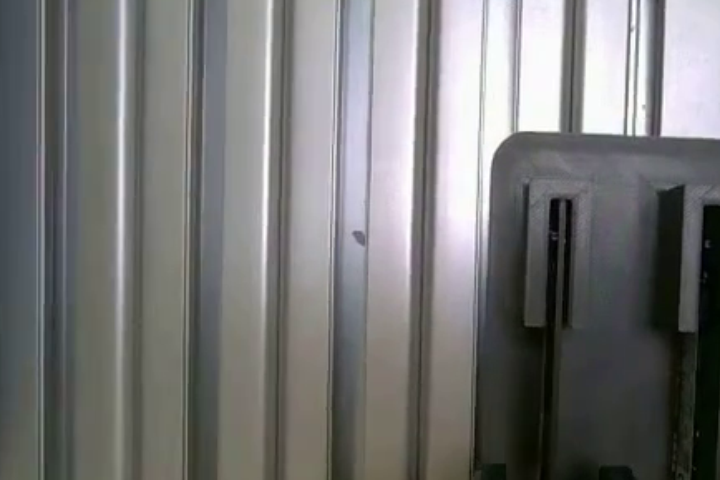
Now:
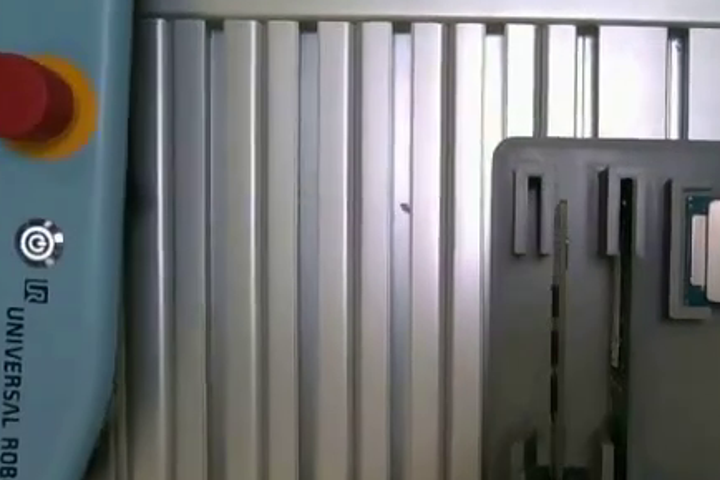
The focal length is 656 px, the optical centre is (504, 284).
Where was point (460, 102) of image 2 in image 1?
[446, 74]
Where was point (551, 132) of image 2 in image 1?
[587, 124]
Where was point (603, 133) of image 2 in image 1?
[667, 129]
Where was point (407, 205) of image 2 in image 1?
[360, 231]
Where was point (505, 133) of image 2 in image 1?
[514, 124]
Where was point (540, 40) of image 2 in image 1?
out of view
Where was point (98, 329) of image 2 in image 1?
out of view
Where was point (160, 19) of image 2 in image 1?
out of view
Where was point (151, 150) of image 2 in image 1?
out of view
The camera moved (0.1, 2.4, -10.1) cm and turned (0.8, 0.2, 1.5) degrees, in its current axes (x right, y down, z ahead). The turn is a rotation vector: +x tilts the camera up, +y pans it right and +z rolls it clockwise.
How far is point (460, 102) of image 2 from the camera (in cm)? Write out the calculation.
In image 1: (446, 74)
Lens distortion: small
With the camera's turn undone = (446, 74) rotated by (-0.8, -0.2, -1.5) degrees = (439, 86)
Shift in x = 439 - 460 = -21 px
Pixels from centre = 439 - 504 = -65 px
Depth = (focal length * move right - pixels from centre * move ahead) / shift = (656 * 0.1 - (-65) * (-10.1)) / (-21) = (65.6 - 656.5) / (-21) = -590.9 / (-21) = 28.1 cm
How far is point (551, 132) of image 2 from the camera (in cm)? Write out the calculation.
In image 1: (587, 124)
Lens distortion: small
With the camera's turn undone = (587, 124) rotated by (-0.8, -0.2, -1.5) degrees = (580, 132)
Shift in x = 580 - 551 = 29 px
Pixels from centre = 580 - 504 = 76 px
Depth = (focal length * move right - pixels from centre * move ahead) / shift = (656 * 0.1 - 76 * (-10.1)) / 29 = (65.6 - (-767.6)) / 29 = 833.2 / 29 = 28.7 cm
